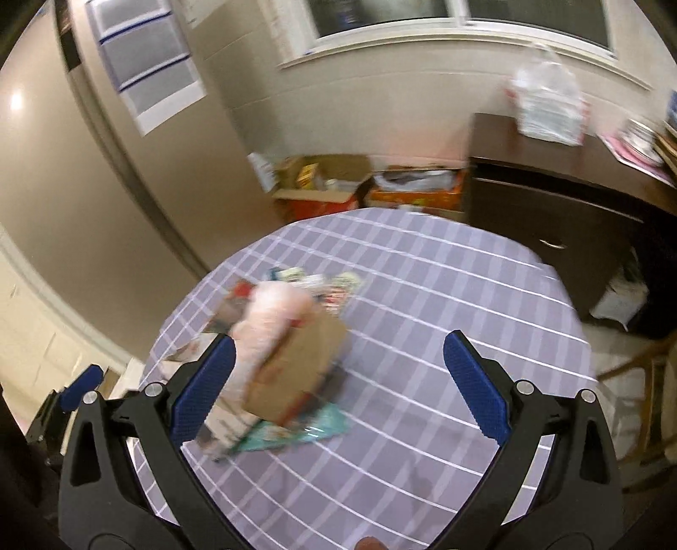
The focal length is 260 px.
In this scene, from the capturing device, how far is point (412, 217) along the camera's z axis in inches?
14.06

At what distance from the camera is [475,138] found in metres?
0.615

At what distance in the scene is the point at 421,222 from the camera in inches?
13.64

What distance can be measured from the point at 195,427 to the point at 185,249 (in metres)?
0.946

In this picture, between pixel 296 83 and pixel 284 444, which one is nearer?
pixel 284 444

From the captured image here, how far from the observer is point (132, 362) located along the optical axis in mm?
1116

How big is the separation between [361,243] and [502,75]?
87.6 centimetres

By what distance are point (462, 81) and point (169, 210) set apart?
3.746ft

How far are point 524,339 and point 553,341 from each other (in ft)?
0.118

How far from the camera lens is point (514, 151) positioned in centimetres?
53.4

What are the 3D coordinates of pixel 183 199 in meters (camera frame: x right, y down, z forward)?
(-0.553, -0.217, 0.785)

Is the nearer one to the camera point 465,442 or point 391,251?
point 465,442

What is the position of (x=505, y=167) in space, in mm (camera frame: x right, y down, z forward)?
(424, -240, 540)

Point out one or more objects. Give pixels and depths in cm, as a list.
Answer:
- round table (444,296): 26.3 cm

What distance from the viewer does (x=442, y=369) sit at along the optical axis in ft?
0.697

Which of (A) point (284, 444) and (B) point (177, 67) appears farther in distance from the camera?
(B) point (177, 67)

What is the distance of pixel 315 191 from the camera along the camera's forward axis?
48.53 inches

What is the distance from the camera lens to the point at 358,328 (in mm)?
267
